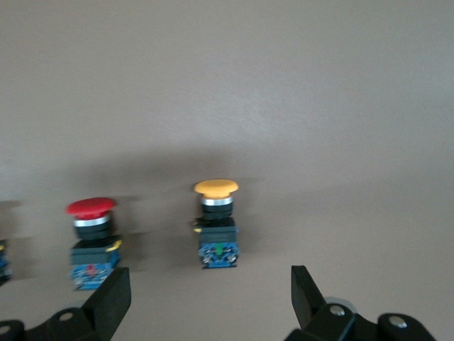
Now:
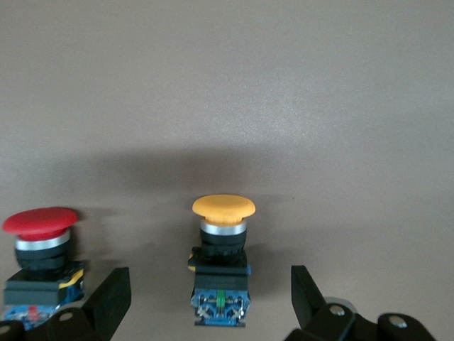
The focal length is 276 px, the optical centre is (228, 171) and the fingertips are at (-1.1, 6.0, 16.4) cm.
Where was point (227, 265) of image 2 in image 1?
[221, 226]
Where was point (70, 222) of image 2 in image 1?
[109, 207]
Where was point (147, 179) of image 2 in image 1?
[160, 173]
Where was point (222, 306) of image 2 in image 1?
[220, 254]
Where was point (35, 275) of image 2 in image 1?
[90, 243]
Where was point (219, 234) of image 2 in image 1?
[214, 204]
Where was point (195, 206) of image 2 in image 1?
[196, 188]
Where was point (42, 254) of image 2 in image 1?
[93, 229]
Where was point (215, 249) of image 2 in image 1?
[212, 215]
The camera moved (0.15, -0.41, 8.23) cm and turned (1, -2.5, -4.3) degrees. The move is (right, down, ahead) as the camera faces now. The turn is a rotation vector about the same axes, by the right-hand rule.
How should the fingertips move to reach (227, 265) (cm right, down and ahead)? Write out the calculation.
Match in image 1: (221, 226)
Lens distortion: small
Corrected for the turn = (221, 226) rotated by (-1, 2.5, 4.3) degrees = (229, 231)
Shift in y = 231 - 265 = -34 px
Pixels from centre = 231 - 171 = 60 px
Depth = (focal length * move down - pixels from centre * move ahead) / shift = (276 * (-0.41) - 60 * 8.23) / (-34) = (-113.16 - 493.8) / (-34) = -606.96 / (-34) = 17.9 cm
Right of the camera = (x - centre x) * depth / focal length = (227 - 228) * 17.9 / 276 = -0.1 cm
Down from the camera = (y - centre y) * depth / focal length = (265 - 171) * 17.9 / 276 = 6.1 cm
Offset = (right, down, depth) - fingertips = (-0.1, 6.1, 17.9) - (-1.1, 6.0, 16.4) = (1.0, 0.1, 1.5) cm
Would the fingertips close on that exact spot? maybe
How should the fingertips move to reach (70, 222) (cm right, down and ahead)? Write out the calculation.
Match in image 1: (109, 207)
Lens distortion: small
Corrected for the turn = (109, 207) rotated by (-1, 2.5, 4.3) degrees = (120, 203)
Shift in x = 120 - 70 = 50 px
Pixels from centre = 120 - 228 = -108 px
Depth = (focal length * move right - pixels from centre * move ahead) / shift = (276 * 0.15 - (-108) * 8.23) / 50 = (41.4 - (-888.84)) / 50 = 930.24 / 50 = 18.6 cm
Right of the camera ~ -10.8 cm
Down from the camera ~ 3.4 cm
Offset = (right, down, depth) - fingertips = (-10.8, 3.4, 18.6) - (-1.1, 6.0, 16.4) = (-9.7, -2.6, 2.2) cm
Would the fingertips close on that exact spot? no
